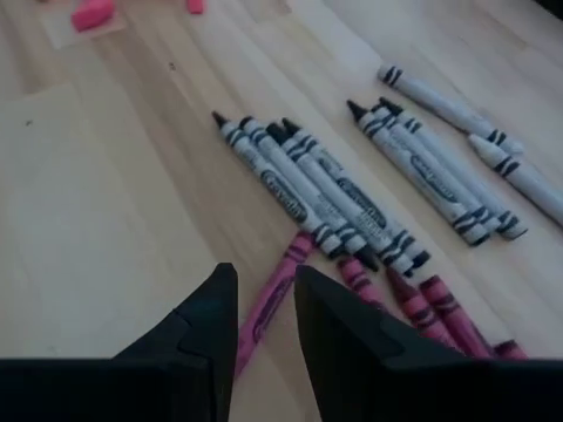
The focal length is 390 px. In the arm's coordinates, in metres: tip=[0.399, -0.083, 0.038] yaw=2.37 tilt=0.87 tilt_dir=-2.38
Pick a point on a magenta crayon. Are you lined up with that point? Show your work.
Magenta crayon: pixel (268, 298)
Going straight down, the gripper lands at: (256, 316)
Gap right in the picture ≈ 0.004 m
Gap up in the picture ≈ 0.007 m
Picture right, in the arm's axes = (cos(yaw), sin(yaw)) = (cos(2.37), sin(2.37)) = (-0.717, 0.697)
Picture up, in the arm's axes = (-sin(yaw), cos(yaw)) = (-0.697, -0.717)
Move = gap right * picture right + gap up * picture up = 0.004 * (-0.717, 0.697) + 0.007 * (-0.697, -0.717) = (-0.008, -0.002) m
Goal = tip + move = (0.399, -0.083) + (-0.008, -0.002) = (0.391, -0.085) m
Length of the move = sqrt((-0.008)^2 + (-0.002)^2) = 0.008 m
Lined up (within 0.02 m)? 0.008 < 0.02, so yes
